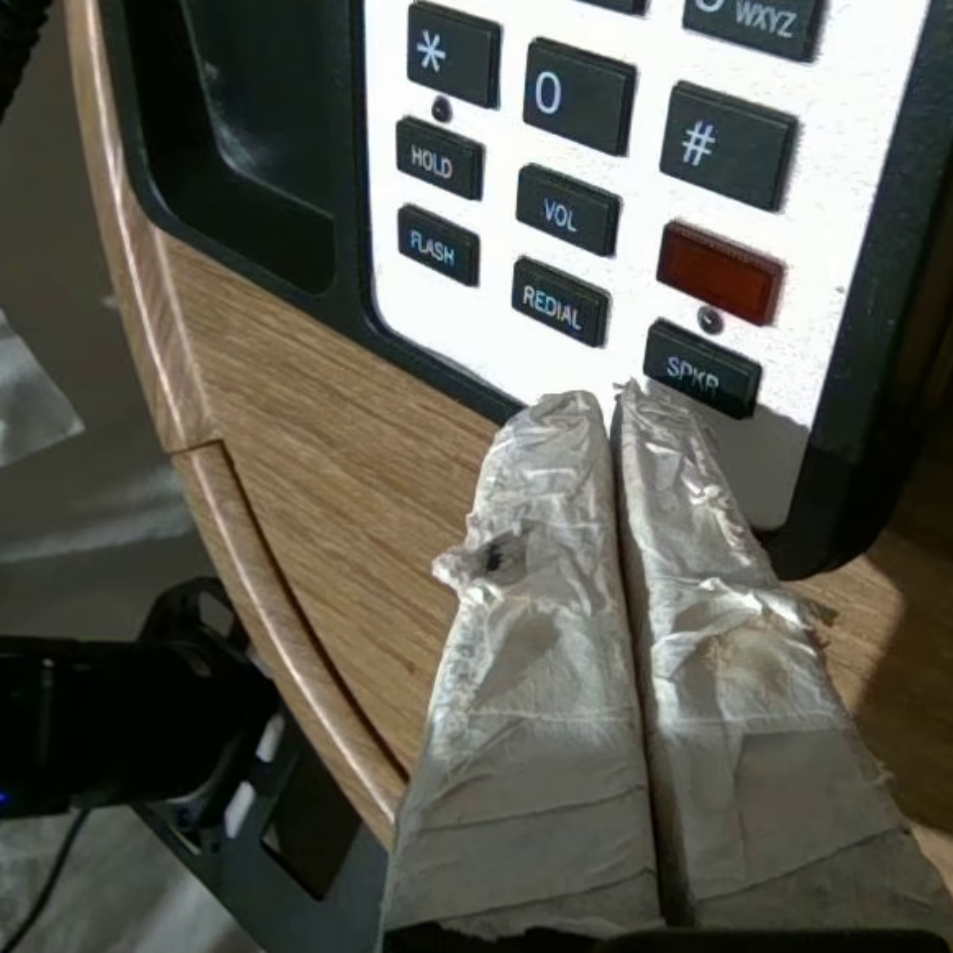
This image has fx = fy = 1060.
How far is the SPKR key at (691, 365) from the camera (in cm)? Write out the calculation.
True size ≈ 1.5 cm
Edges: (646, 344), (755, 395)
Size in pixels = √((755 - 646)² + (395 - 344)²) = 120 px
Distance from the camera = focal length × true size / size in pixels = 1060 × 1.5 / 120 = 13.2 cm
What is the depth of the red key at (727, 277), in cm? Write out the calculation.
True size ≈ 1.5 cm
Edges: (660, 251), (778, 297)
Size in pixels = √((778 - 660)² + (297 - 251)²) = 127 px
Distance from the camera = focal length × true size / size in pixels = 1060 × 1.5 / 127 = 12.5 cm
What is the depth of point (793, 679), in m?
0.09
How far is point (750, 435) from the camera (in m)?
0.13
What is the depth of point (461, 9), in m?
0.13
